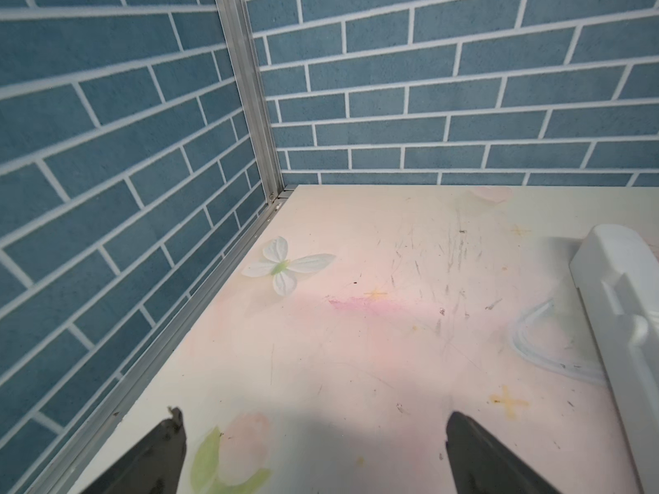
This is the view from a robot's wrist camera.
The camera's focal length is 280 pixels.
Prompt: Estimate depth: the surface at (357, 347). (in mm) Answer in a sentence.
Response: From where the picture was taken, the surface at (357, 347) is about 241 mm away.

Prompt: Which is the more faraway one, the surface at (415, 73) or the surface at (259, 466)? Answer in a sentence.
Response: For the surface at (415, 73) versus the surface at (259, 466), the deeper object is the surface at (415, 73).

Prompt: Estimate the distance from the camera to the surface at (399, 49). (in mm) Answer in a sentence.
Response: From the viewpoint of this photo, the surface at (399, 49) is 398 mm away.

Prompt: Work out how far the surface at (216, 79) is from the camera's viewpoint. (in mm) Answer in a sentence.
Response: From the viewpoint of this photo, the surface at (216, 79) is 438 mm away.

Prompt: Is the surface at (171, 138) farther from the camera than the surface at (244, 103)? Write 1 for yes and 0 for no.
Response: 0

